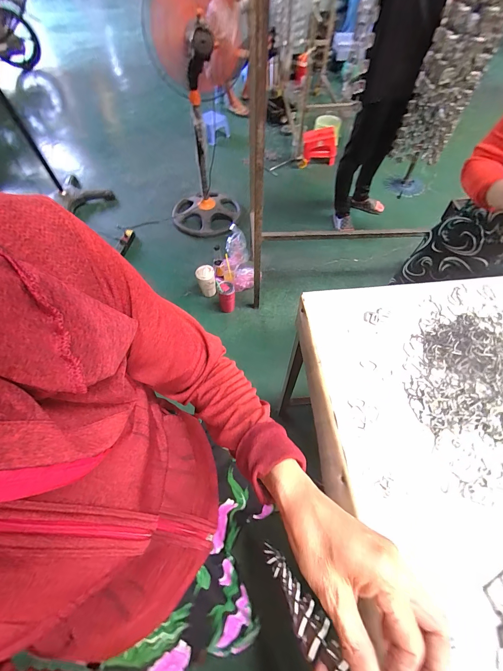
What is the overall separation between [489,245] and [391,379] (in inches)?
23.31

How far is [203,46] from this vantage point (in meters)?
1.163

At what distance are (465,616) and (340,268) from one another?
1.698 metres

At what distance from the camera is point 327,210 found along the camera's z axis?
205.9cm

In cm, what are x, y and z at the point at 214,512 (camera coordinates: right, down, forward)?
(-5.3, 25.2, 39.9)

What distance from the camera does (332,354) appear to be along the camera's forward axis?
0.519m

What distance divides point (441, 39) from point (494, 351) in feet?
3.232

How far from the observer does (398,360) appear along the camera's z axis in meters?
0.509

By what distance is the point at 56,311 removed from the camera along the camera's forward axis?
0.520 ft

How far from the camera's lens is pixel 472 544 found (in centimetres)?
37.1

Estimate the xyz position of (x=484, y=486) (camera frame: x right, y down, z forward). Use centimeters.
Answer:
(33.9, 22.0, 40.7)

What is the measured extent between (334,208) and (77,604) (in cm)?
221.7

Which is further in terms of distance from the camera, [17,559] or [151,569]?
[151,569]

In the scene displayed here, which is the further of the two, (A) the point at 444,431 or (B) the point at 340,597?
(A) the point at 444,431

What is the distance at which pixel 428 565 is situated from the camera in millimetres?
359

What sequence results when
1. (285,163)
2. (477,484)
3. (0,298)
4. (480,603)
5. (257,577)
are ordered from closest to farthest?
(0,298) < (480,603) < (477,484) < (257,577) < (285,163)

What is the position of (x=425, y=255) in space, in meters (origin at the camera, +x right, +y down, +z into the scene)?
(0.547, -0.253, 0.881)

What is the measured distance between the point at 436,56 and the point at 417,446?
122.7 cm

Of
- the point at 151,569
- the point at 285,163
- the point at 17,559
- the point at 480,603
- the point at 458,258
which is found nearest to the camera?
the point at 17,559

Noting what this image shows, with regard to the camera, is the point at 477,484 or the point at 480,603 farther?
the point at 477,484

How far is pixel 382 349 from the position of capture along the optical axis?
0.521 metres

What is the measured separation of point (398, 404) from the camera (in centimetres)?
46.7

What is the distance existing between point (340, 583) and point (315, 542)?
26mm
